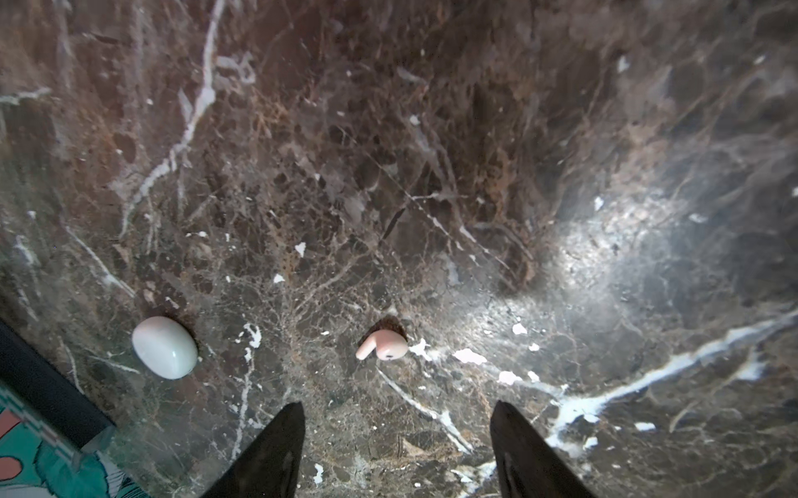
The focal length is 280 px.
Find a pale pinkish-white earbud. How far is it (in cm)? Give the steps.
Location: (386, 341)
Edge pixels: (381, 359), (382, 329)
Size in the image = √((382 − 381)² + (359 − 329)²) = 30 px
Physical size ≈ 1.6 cm
Distance = focal length × physical size ÷ size in the image = 280 × 1.6 ÷ 30 = 14.9 cm
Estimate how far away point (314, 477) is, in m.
0.244
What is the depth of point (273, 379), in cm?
20.5
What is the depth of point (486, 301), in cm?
12.3
